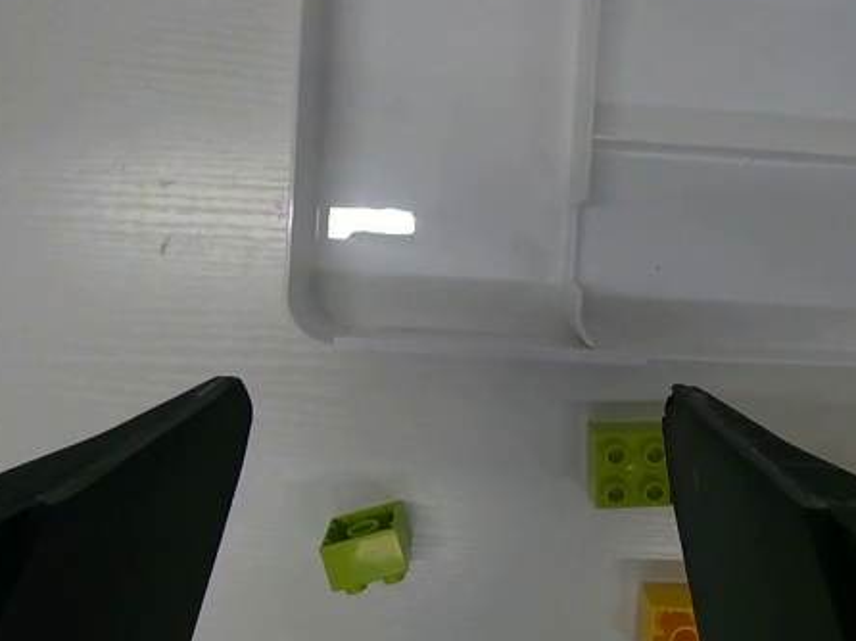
Q1. Ignore everything else; how wide is the lime green two-tube brick located at (365,547)?
A1. I'd estimate 35 millimetres.

Q2. Can you tell how far the lime green two-tube brick located at (365,547) is from the camera?
A2. It's roughly 296 millimetres from the lens.

